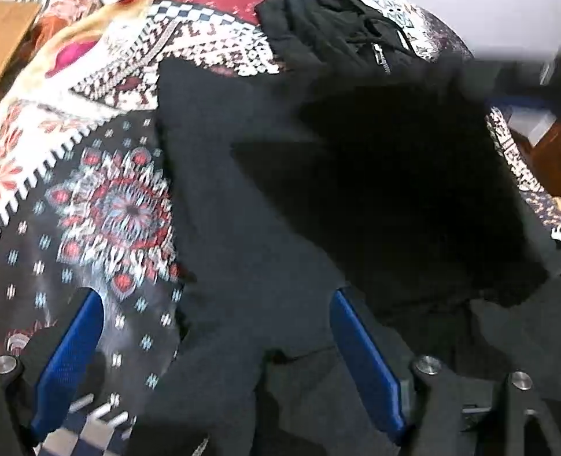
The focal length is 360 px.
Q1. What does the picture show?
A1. A gripper with blue-lined fingers is over dark, rumpled clothing lying on a colourful patterned fabric.

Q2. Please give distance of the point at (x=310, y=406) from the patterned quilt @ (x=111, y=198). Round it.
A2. 6 inches

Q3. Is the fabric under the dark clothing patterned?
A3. Yes, the fabric underneath is patterned.

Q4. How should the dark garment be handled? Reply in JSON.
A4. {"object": "dark garment", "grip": "pinch a fold or edge of the fabric", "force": "gentle but firm", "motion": "lift slowly", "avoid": "catching the patterned fabric underneath"}

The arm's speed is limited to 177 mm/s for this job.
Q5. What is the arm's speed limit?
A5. The arm's speed limit is 177 mm/s.

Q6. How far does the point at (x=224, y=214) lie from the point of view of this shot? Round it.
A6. 8 inches

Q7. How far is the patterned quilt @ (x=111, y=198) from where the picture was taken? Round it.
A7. 8 inches

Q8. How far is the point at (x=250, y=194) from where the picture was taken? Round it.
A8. 9 inches

